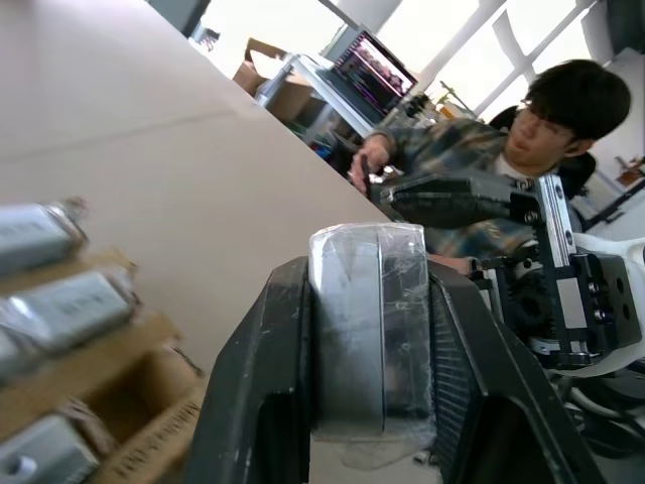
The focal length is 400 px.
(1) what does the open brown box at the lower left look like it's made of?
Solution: cardboard
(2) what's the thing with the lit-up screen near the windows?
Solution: it's an open laptop.
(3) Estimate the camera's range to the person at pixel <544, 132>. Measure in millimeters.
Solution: 902 mm.
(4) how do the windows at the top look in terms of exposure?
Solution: very bright and blown out
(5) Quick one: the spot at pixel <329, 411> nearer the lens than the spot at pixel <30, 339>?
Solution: Yes.
